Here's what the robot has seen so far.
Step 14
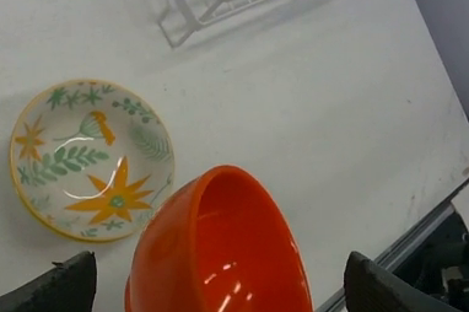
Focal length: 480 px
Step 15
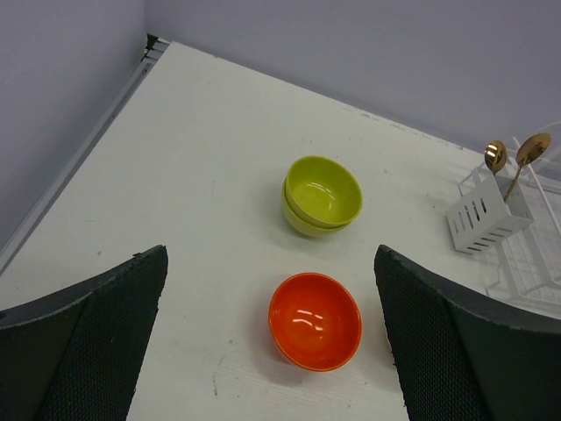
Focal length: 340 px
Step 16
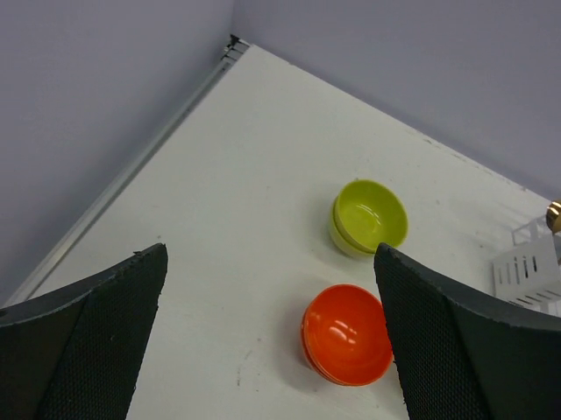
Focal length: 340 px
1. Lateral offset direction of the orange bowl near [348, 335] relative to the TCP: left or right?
Right.
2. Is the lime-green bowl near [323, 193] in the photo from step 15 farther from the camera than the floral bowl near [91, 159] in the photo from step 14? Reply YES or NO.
YES.
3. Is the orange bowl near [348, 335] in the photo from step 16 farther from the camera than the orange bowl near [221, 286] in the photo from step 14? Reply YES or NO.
YES.
